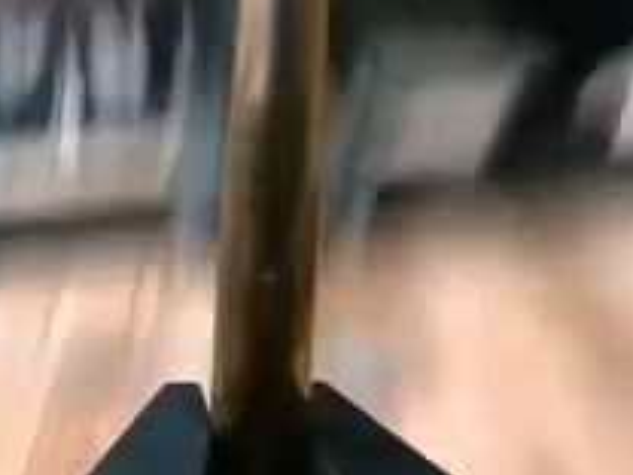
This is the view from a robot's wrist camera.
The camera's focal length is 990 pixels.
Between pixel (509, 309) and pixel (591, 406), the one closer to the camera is pixel (591, 406).
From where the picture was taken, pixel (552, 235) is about 616 mm away.
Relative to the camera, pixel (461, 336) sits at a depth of 516 mm.
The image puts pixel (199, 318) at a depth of 551 mm.
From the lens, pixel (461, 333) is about 519 mm away.
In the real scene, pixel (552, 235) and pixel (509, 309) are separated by 94 mm, point to point.
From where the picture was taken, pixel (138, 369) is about 507 mm away.
